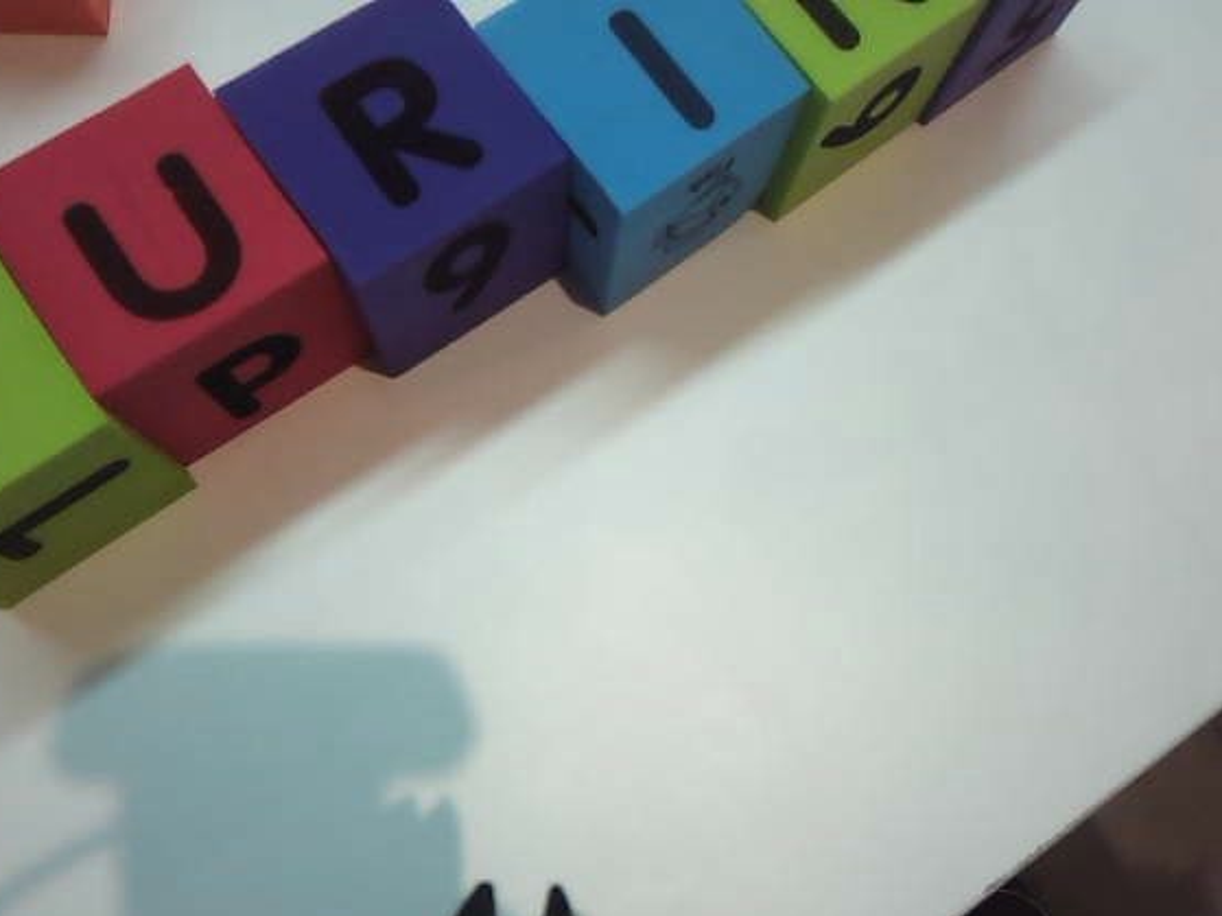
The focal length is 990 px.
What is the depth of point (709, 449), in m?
0.243
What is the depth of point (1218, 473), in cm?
25.1
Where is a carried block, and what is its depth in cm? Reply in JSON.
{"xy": [672, 99], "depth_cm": 20.4}
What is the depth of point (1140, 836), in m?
1.130
